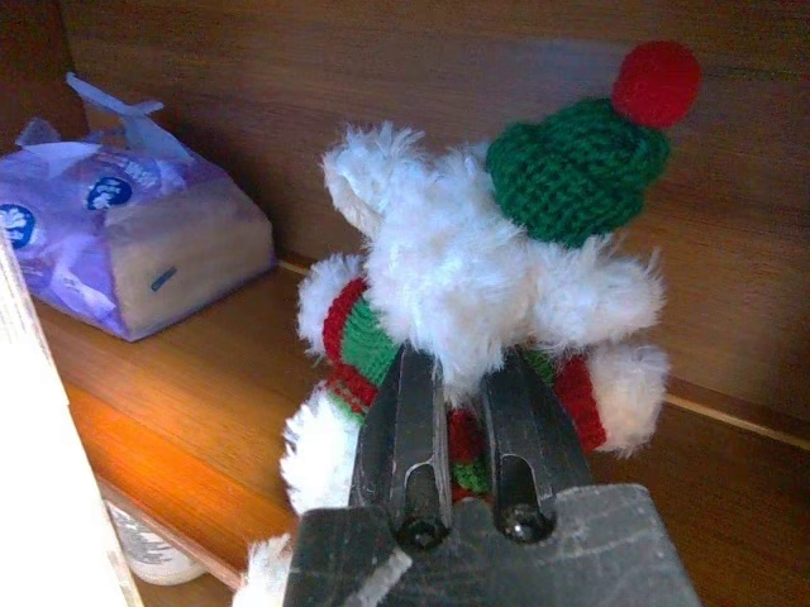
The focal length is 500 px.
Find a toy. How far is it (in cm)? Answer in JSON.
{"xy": [490, 258], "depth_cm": 9.3}
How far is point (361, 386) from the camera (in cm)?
11.2
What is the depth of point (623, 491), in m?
0.065
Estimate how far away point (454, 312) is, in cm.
9.0
